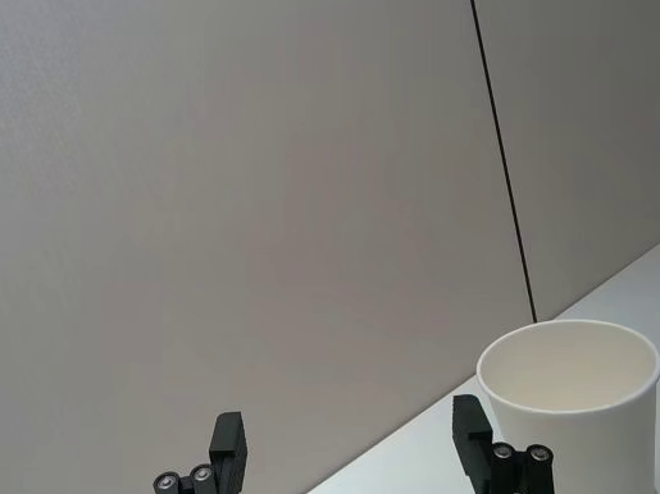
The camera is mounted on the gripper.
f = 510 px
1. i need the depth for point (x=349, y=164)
The scene depth at point (x=349, y=164) is 14.8 in.
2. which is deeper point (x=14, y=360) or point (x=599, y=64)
Of point (x=14, y=360) and point (x=599, y=64), the one farther from the camera is point (x=599, y=64).
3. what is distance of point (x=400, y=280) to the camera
Along the camera's viewing axis, point (x=400, y=280) is 16.1 in out.
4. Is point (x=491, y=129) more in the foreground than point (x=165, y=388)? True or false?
False
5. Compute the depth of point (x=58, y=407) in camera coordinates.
From the viewpoint of this photo, point (x=58, y=407) is 11.4 in away.
